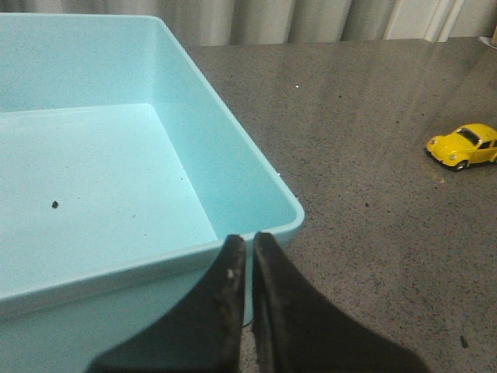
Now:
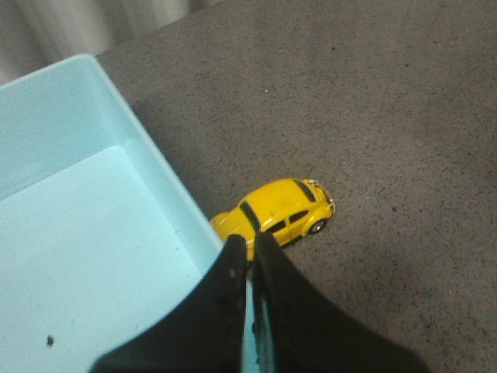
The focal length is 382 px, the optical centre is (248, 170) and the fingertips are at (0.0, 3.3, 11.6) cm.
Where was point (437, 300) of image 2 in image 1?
[389, 269]
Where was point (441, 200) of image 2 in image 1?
[407, 210]
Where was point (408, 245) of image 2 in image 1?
[373, 229]
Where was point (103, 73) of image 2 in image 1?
[170, 34]
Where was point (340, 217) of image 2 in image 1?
[321, 198]
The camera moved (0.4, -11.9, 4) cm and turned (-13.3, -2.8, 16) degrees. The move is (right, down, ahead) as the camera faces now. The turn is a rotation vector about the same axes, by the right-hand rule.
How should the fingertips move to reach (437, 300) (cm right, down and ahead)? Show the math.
In image 1: (389, 269)
Lens distortion: small
With the camera's turn undone = (389, 269) rotated by (13.3, 2.8, -16) degrees = (417, 136)
Disparity in y = 136 − 300 = -164 px
Pixels from centre = 136 − 170 = -34 px
Depth = (focal length × move down − pixels from centre × move ahead) ÷ disparity = (382 × (-11.9) − (-34) × 4) ÷ (-164) = (-4545.8 − (-136)) ÷ (-164) = -4409.8 ÷ (-164) = 26.9 cm
Right of the camera ≈ 13.1 cm
Down from the camera ≈ 9.0 cm
Offset = (right, down, depth) − fingertips = (13.1, 9.0, 26.9) − (0.0, 3.3, 11.6) = (13.1, 5.7, 15.3) cm
Is that point where the fingertips would close? no
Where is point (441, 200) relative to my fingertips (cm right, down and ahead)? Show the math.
In image 1: (407, 210)
Lens distortion: small
With the camera's turn undone = (407, 210) rotated by (13.3, 2.8, -16) degrees = (425, 72)
Disparity in y = 72 − 200 = -128 px
Pixels from centre = 72 − 170 = -98 px
Depth = (focal length × move down − pixels from centre × move ahead) ÷ disparity = (382 × (-11.9) − (-98) × 4) ÷ (-128) = (-4545.8 − (-392)) ÷ (-128) = -4153.8 ÷ (-128) = 32.5 cm
Right of the camera ≈ 16.2 cm
Down from the camera ≈ 2.5 cm
Offset = (right, down, depth) − fingertips = (16.2, 2.5, 32.5) − (0.0, 3.3, 11.6) = (16.2, -0.8, 20.9) cm
Is that point where the fingertips would close? no
